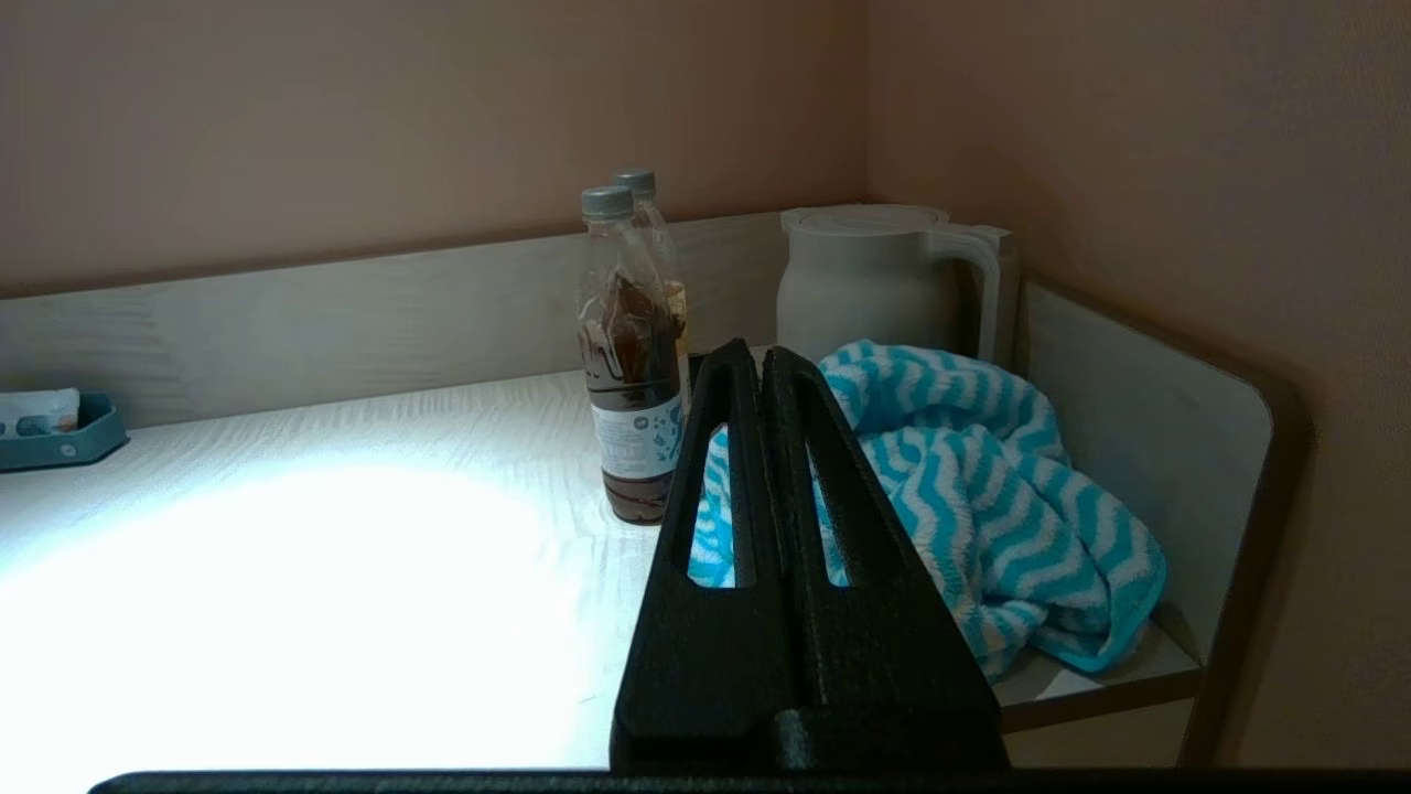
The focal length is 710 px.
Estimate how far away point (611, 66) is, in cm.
69.5
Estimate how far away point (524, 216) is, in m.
0.75
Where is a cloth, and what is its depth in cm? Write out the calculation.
Position in the image: (1041, 555)
Opposite edges: (928, 349), (1103, 668)
Size in the image = sqrt((1103 - 928)**2 + (668 - 349)**2) = 364 px
Actual size ~ 19.6 cm
Distance from the camera = focal length * actual size / size in the image = 710 * 19.6 / 364 = 38.2 cm
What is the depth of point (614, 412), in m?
0.48
